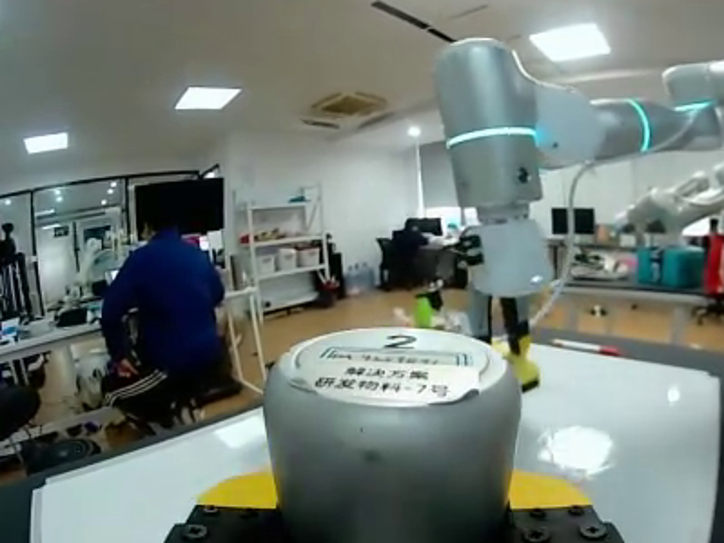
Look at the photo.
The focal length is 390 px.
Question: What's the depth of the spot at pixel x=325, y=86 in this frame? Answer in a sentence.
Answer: Relative to the camera, the spot at pixel x=325, y=86 sits at a depth of 12.3 feet.

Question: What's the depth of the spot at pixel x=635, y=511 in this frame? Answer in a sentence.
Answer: Relative to the camera, the spot at pixel x=635, y=511 sits at a depth of 0.8 feet.

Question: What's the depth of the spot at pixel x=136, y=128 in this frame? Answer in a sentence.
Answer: Relative to the camera, the spot at pixel x=136, y=128 sits at a depth of 12.9 feet.

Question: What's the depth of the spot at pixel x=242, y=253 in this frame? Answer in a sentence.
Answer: Relative to the camera, the spot at pixel x=242, y=253 sits at a depth of 16.4 feet.

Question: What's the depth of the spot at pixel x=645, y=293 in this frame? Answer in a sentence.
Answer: Relative to the camera, the spot at pixel x=645, y=293 sits at a depth of 4.0 feet.

